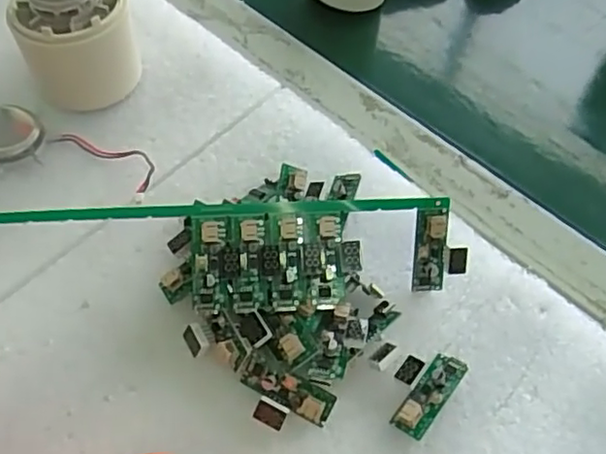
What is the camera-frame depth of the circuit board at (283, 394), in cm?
24.6
